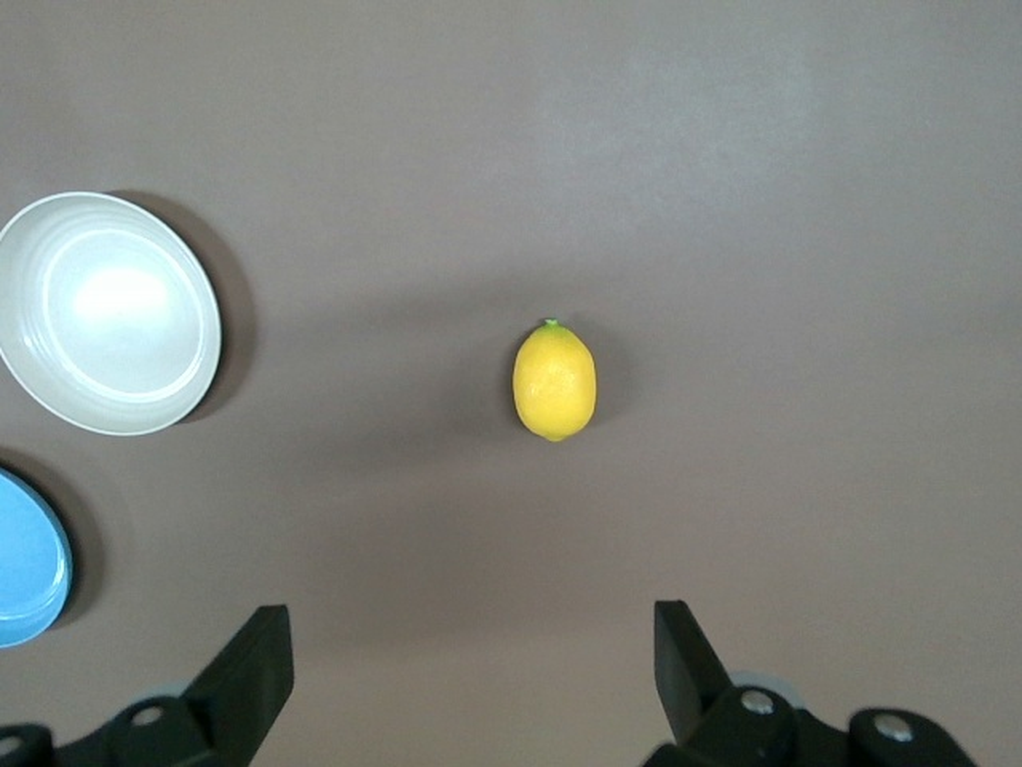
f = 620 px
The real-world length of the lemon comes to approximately 9.0 centimetres.
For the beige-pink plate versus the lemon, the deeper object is the beige-pink plate.
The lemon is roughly 6.3 centimetres across.
